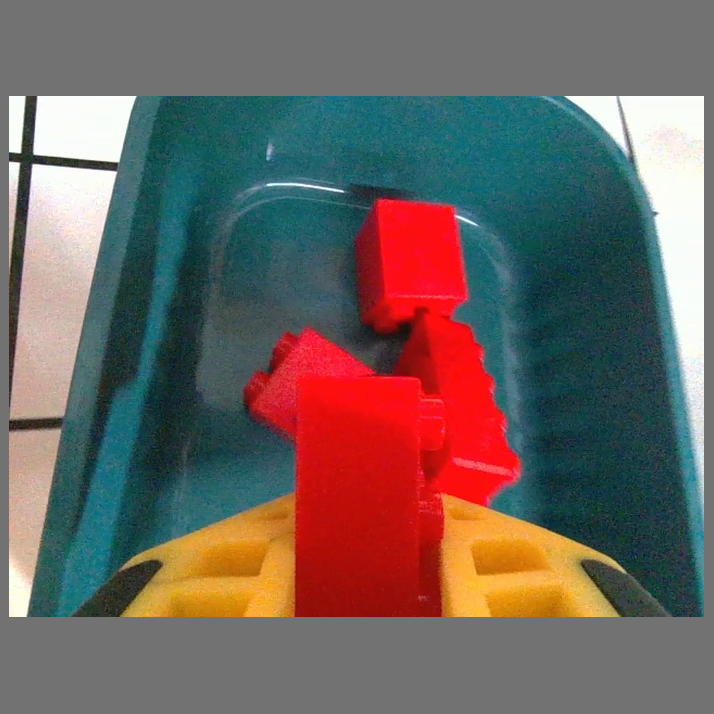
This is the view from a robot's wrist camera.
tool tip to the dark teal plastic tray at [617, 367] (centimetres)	11
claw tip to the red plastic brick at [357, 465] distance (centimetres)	4
